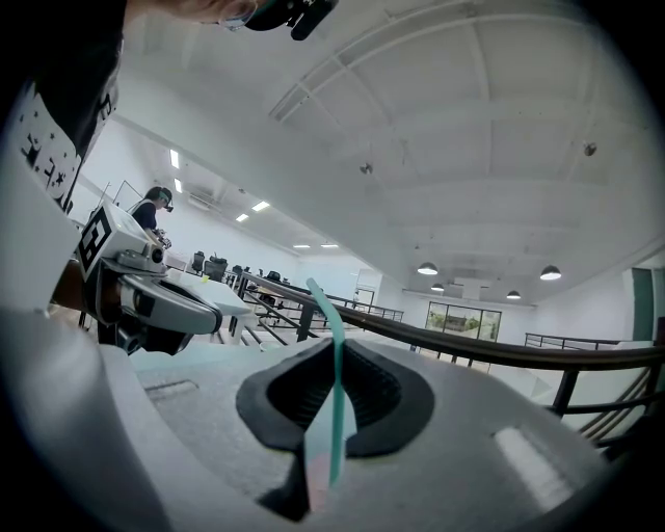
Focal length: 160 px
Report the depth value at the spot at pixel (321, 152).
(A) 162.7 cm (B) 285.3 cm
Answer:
B
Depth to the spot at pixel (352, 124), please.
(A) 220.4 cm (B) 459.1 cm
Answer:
A
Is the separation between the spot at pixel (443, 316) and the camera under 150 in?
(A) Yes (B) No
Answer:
B
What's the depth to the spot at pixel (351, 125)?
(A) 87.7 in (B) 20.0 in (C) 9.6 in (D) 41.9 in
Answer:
A
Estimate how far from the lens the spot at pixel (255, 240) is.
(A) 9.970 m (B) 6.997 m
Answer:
B
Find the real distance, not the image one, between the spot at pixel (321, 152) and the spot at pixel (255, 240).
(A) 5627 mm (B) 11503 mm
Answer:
A
